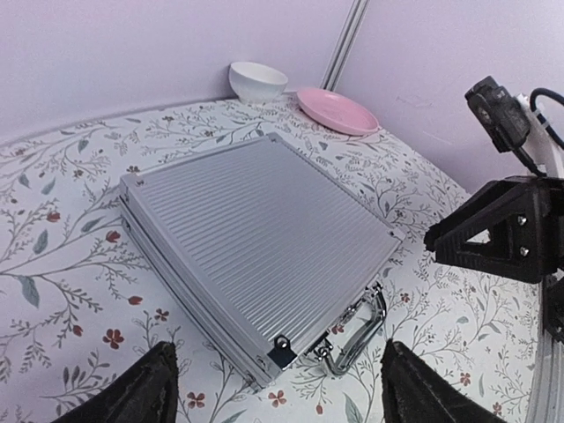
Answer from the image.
Input: Next: the point at (76, 257) or the point at (499, 292), which is closer to the camera?
(A) the point at (76, 257)
(B) the point at (499, 292)
Output: A
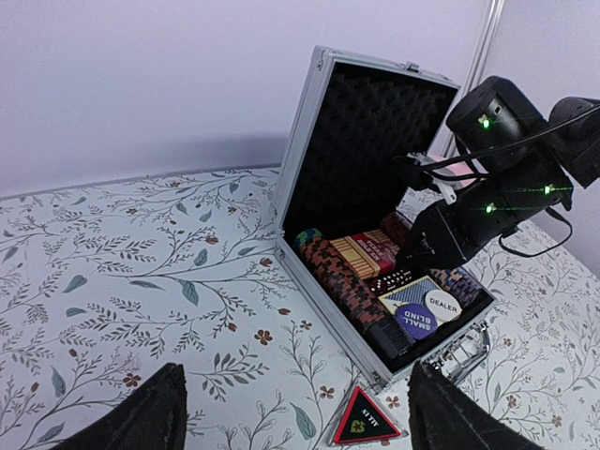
Input: Next: the point at (62, 436) or the point at (385, 217), which is closer to the camera?
(A) the point at (62, 436)
(B) the point at (385, 217)
Output: A
